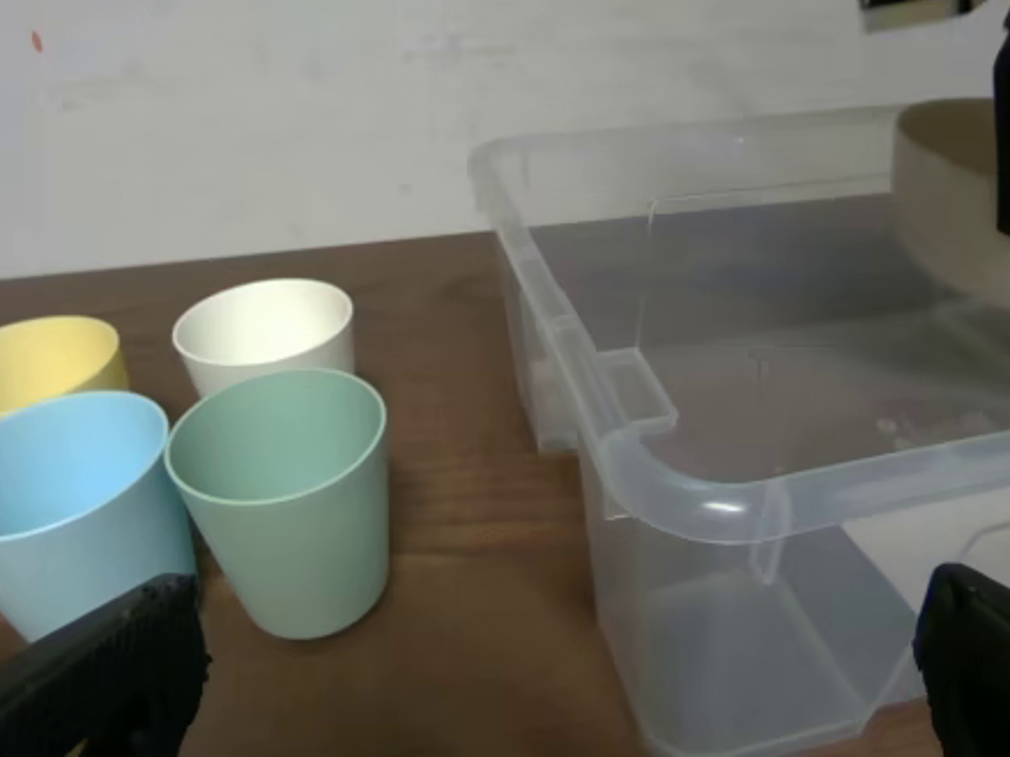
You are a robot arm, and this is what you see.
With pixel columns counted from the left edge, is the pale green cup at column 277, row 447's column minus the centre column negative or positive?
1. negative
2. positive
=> 1
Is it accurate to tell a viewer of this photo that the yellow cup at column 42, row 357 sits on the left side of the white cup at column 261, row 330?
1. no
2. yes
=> 2
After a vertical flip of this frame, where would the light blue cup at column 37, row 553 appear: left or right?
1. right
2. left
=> 2
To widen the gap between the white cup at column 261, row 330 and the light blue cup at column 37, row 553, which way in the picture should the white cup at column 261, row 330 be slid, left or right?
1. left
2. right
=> 2
